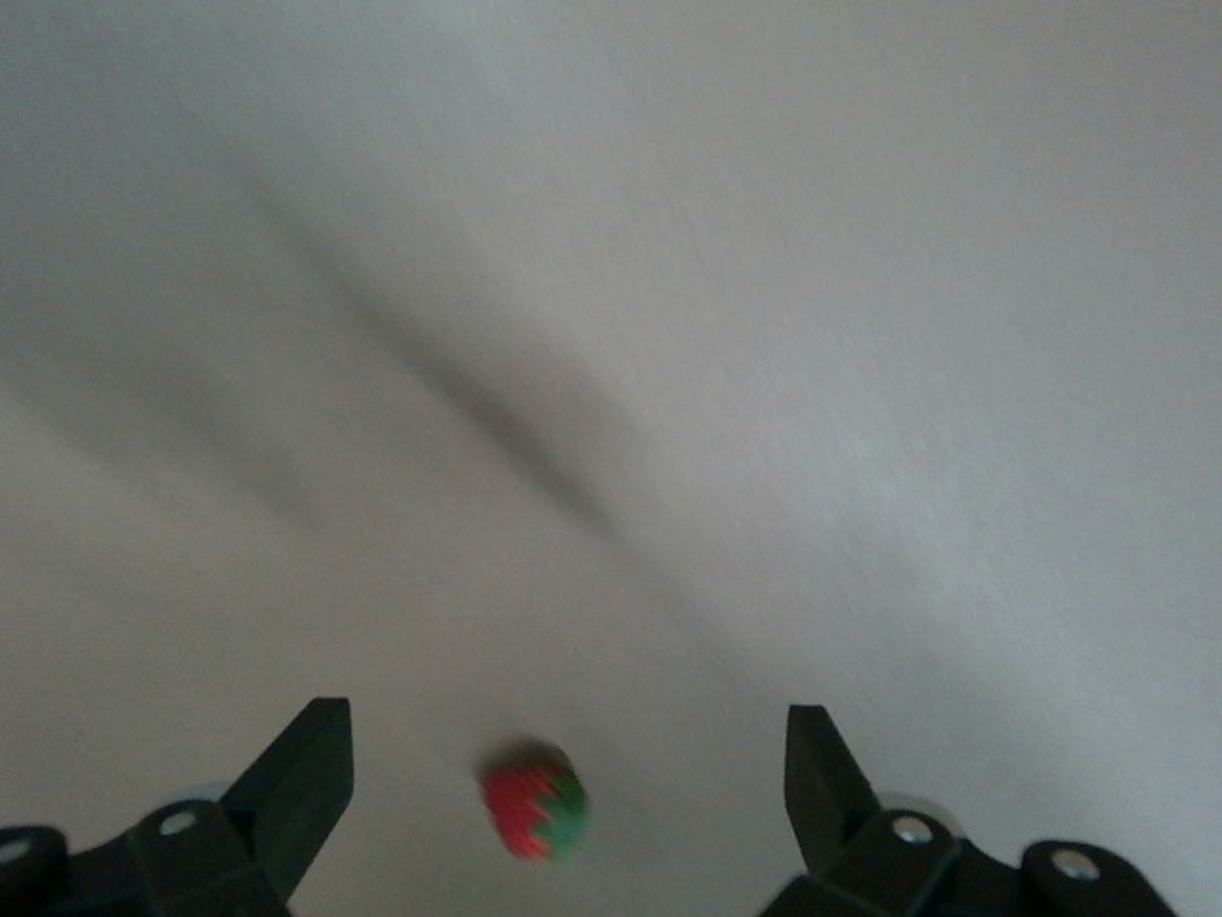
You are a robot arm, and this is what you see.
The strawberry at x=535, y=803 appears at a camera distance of 25.7 cm.
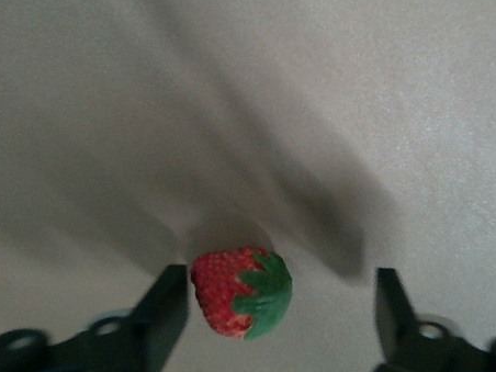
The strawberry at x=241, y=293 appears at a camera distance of 13.7 cm.
